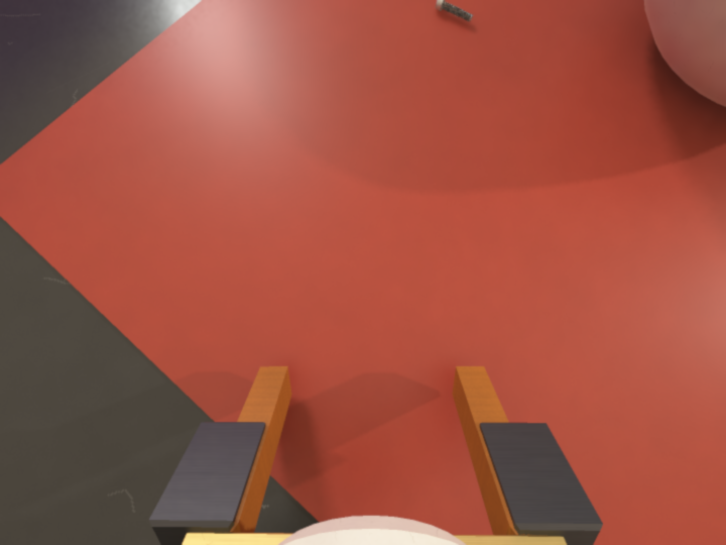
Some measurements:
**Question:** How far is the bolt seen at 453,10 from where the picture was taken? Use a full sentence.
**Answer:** The camera is separated from the bolt seen at 453,10 by 0.191 meters.

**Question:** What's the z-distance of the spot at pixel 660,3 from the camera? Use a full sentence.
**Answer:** Measured from the camera, the spot at pixel 660,3 is 0.153 meters away.

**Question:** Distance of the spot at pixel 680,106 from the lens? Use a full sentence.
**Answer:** Along the camera's viewing axis, the spot at pixel 680,106 is 0.183 meters out.

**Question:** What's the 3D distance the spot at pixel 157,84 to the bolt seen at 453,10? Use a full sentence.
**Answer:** The vector from the spot at pixel 157,84 to the bolt seen at 453,10 has a length of 0.170 meters.

